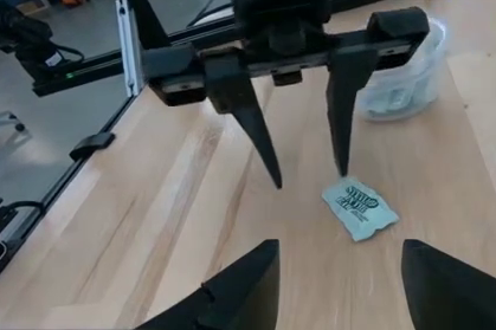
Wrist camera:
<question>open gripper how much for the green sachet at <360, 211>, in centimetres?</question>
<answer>3.4</answer>
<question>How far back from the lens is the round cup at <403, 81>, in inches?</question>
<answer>12.1</answer>
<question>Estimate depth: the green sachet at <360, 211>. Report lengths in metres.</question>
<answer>0.271</answer>
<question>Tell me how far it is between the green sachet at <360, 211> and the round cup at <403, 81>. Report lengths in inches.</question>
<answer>4.5</answer>
